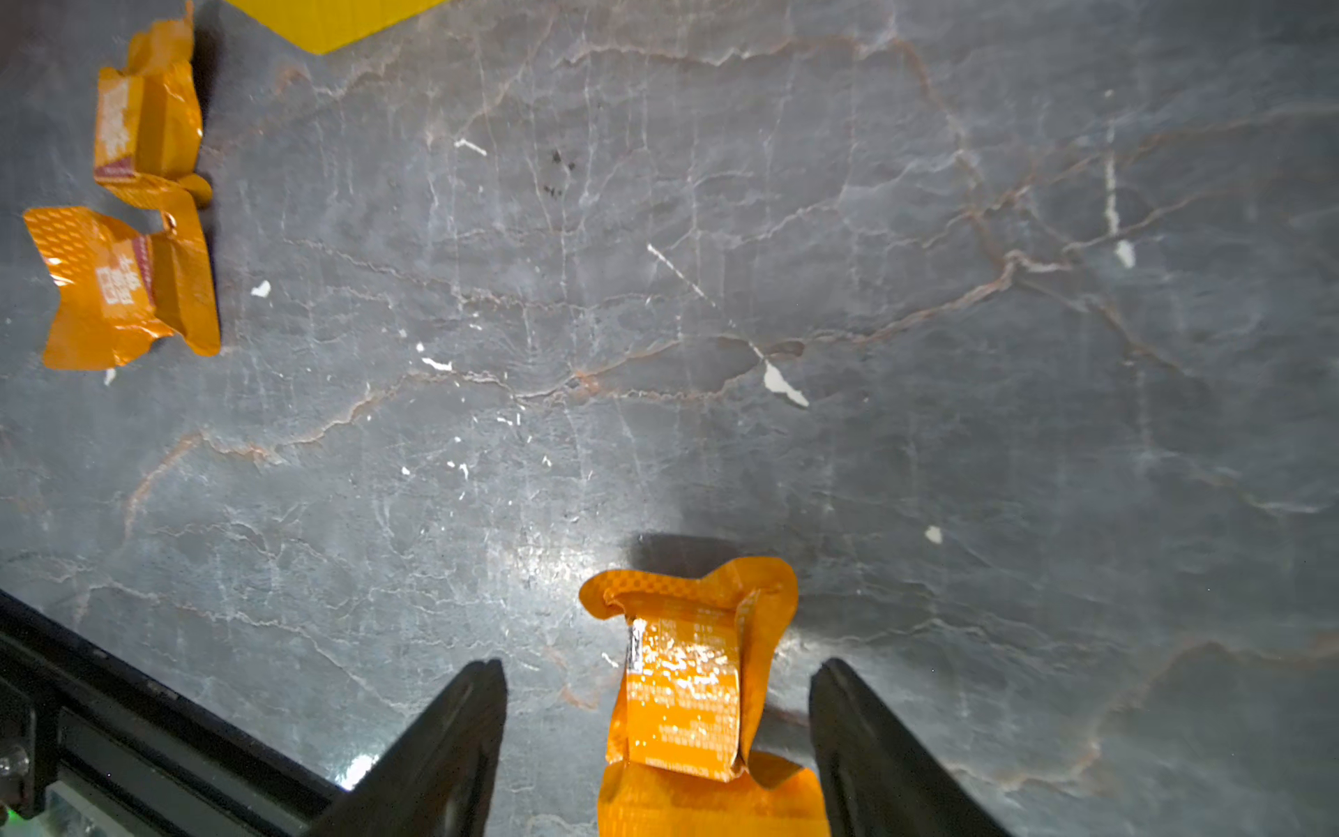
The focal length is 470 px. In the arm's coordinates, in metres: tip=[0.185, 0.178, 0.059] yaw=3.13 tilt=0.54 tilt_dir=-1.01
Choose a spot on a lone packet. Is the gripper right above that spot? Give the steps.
Lone packet: at (687, 696)
Where the gripper would land: (700, 609)
Error right in the image ≈ -0.003 m
Error up in the image ≈ -0.023 m
Image right, in the arm's axes = (cos(yaw), sin(yaw)) = (cos(3.13), sin(3.13)) = (-1.000, 0.012)
Image up, in the arm's axes = (-sin(yaw), cos(yaw)) = (-0.012, -1.000)
Move = error right × image right + error up × image up = -0.003 × (-1.000, 0.012) + (-0.023) × (-0.012, -1.000) = (0.003, 0.023) m
Target = tip + move = (0.185, 0.178) + (0.003, 0.023) = (0.188, 0.201) m
Length of the move = √(0.003² + 0.023²) = 0.023 m
Lined up (within 0.02 m)? 0.023 ≥ 0.02, so no
